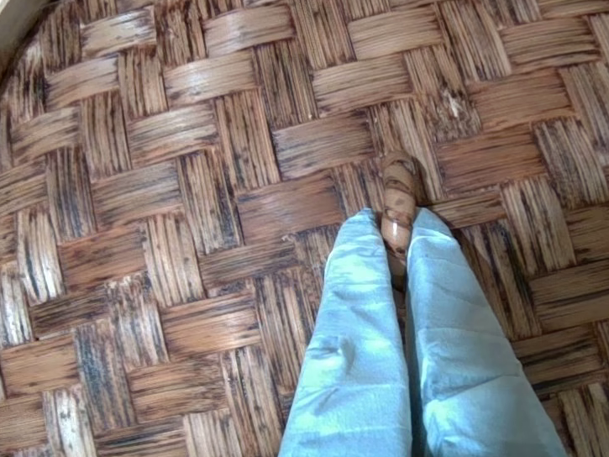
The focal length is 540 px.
Tell me the distance from the viewpoint to the small knot at pixel x=397, y=200. The small knot at pixel x=397, y=200 is at a depth of 0.130 meters.
What's the depth of the point at x=501, y=359 in this frame? The point at x=501, y=359 appears at a camera distance of 0.090 meters.
Find the distance between the point at x=49, y=39 and the camera. The image puts the point at x=49, y=39 at a depth of 0.165 meters.
How far apart are the point at x=501, y=359 and the point at x=286, y=61 in real space, point to point? The vector from the point at x=501, y=359 to the point at x=286, y=61 has a length of 0.097 meters.
From the camera, how far is the point at x=423, y=83? Along the camera's viewing axis, the point at x=423, y=83 is 0.140 meters out.
